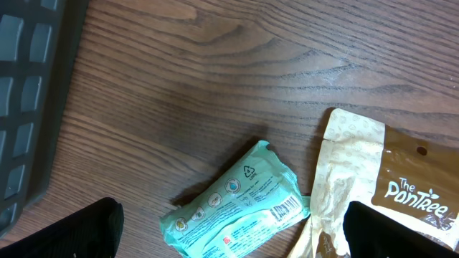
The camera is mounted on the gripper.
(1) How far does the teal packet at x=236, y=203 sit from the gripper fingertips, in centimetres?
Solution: About 10 centimetres straight-line.
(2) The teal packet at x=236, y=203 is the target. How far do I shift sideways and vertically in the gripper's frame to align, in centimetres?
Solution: Shift 1 centimetre right and 7 centimetres down.
